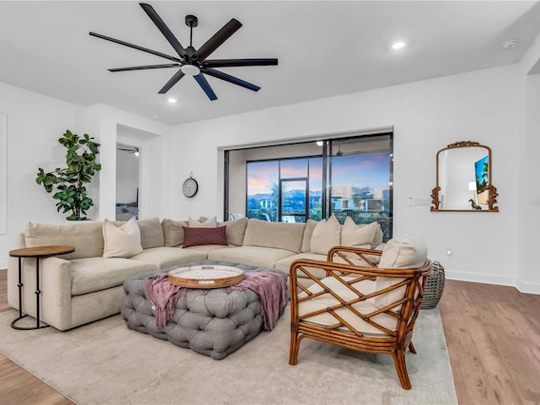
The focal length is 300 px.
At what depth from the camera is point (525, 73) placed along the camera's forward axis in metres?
3.75

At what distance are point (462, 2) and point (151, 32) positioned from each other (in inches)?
120

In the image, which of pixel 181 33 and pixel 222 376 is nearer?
pixel 222 376

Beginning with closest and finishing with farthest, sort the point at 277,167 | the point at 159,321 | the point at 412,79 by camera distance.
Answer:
the point at 159,321
the point at 412,79
the point at 277,167

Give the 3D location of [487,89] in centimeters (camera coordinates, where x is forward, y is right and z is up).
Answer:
(407, 289, 150)

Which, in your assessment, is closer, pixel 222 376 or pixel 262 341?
pixel 222 376

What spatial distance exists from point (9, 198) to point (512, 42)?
7172mm

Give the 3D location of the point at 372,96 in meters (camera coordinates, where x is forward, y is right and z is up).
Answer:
(4.74, 1.60, 1.67)

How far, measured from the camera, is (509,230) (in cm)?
398

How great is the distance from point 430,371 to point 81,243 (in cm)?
329

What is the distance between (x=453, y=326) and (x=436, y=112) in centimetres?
302

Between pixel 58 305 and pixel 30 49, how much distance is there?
10.5 feet

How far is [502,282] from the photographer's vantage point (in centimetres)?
399

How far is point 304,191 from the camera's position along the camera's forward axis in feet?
20.6

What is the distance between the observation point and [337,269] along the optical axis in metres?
1.81

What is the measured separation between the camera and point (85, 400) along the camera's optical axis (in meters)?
1.51

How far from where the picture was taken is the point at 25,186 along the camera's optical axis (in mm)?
4782

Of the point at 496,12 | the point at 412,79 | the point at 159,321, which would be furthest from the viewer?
the point at 412,79

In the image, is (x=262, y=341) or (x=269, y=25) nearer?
(x=262, y=341)

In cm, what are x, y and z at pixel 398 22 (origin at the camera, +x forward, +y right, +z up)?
(303, 129, 181)

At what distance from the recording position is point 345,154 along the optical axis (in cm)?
526

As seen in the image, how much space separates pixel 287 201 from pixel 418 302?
483 centimetres

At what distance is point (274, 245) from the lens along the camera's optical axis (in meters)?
4.13
